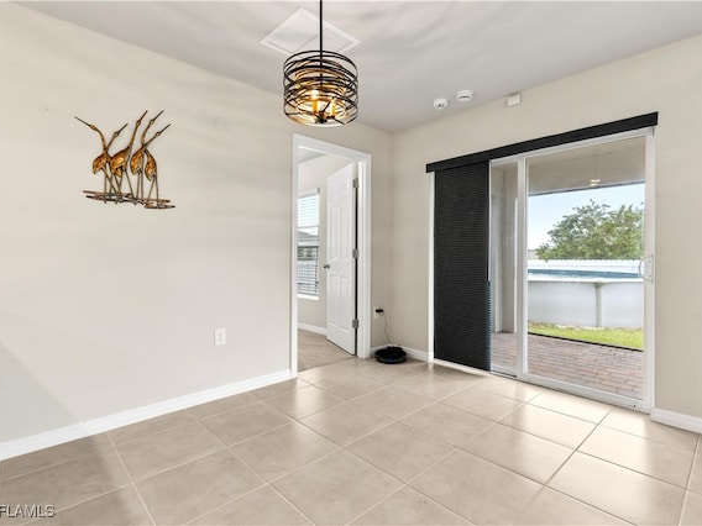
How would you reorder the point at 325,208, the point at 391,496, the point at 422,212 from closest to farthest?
the point at 391,496 < the point at 422,212 < the point at 325,208

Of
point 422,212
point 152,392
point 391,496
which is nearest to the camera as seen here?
point 391,496

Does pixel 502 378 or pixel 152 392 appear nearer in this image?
pixel 152 392

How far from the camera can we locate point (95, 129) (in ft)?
7.83

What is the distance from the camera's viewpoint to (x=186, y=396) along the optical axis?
276cm

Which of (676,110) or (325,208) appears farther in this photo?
(325,208)

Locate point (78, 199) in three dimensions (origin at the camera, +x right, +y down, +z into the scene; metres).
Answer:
(-1.64, -0.38, 2.34)

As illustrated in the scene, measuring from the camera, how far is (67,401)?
7.55 feet

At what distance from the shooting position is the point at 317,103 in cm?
172

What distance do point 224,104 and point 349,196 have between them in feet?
5.39

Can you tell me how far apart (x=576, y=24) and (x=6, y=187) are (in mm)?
3354

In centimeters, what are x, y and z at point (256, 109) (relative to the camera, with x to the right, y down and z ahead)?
(-76, -125, 310)

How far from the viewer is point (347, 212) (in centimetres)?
420

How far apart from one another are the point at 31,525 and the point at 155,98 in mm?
2412

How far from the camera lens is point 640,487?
1.73 m

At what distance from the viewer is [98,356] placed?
241 cm

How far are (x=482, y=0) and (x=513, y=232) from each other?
74.1 inches

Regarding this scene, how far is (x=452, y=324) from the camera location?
3.68 metres

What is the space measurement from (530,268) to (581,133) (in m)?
1.12

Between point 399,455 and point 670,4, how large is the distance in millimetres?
2861

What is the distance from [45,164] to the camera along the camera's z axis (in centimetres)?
223

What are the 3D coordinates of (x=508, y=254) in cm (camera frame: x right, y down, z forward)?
(142, -7, 335)

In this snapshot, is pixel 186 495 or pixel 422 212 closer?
pixel 186 495
